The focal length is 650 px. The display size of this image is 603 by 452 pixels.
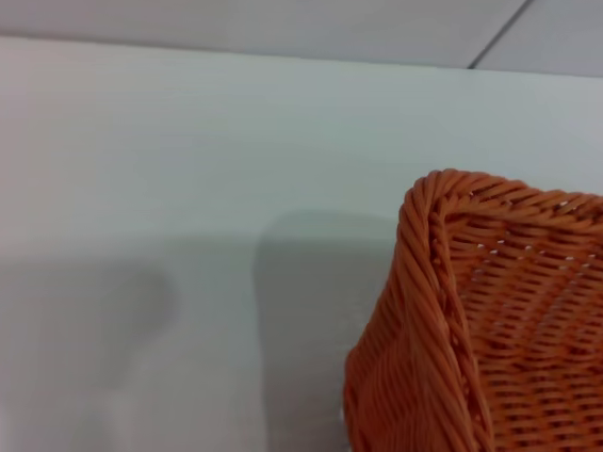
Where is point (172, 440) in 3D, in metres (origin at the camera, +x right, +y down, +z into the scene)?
(-0.048, 0.080, 0.240)

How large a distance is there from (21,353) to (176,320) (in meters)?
0.058

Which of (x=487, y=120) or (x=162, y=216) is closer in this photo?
(x=162, y=216)

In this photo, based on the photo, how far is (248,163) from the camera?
315 millimetres

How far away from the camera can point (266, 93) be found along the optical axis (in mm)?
342

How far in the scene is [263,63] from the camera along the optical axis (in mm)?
352

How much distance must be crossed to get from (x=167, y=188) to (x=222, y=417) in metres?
0.104

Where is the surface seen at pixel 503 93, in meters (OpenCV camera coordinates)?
(0.128, -0.084, 0.418)

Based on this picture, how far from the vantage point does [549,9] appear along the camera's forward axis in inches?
15.27

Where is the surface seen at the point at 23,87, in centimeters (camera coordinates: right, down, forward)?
(-12.2, -6.1, 28.7)

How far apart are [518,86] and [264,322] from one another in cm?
25.3

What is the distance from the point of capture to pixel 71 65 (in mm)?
303

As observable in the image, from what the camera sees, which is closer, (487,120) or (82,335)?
(82,335)

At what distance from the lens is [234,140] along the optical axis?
318 mm

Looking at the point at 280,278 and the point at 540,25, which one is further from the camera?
the point at 540,25

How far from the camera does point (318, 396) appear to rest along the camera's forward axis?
0.270 meters

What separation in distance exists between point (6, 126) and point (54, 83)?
32 millimetres

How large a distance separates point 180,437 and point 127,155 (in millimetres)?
126

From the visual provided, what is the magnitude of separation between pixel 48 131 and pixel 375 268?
0.160 meters

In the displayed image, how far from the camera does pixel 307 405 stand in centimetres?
26.6

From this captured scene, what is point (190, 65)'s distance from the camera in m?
0.331
